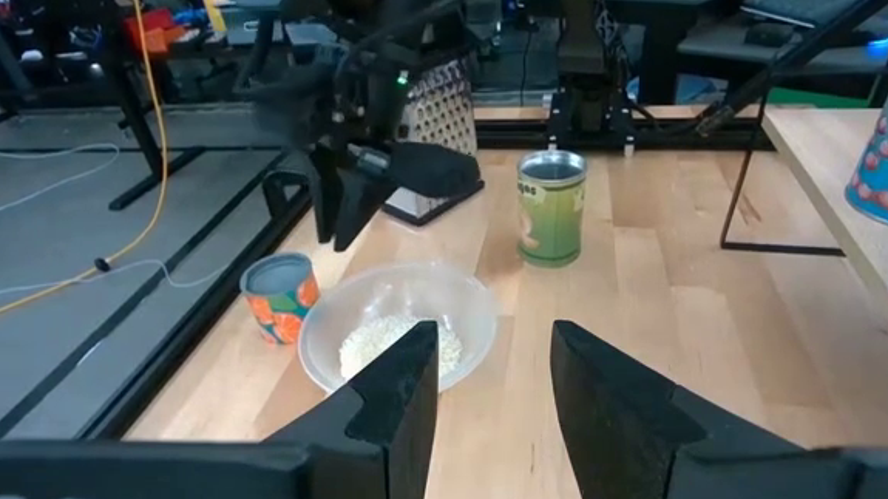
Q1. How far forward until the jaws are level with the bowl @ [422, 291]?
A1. 322 mm.

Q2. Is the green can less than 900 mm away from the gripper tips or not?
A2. Yes.

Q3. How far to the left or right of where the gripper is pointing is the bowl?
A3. Left: 33 mm.

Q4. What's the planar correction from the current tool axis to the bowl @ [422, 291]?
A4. Left: 33 mm and down: 134 mm.

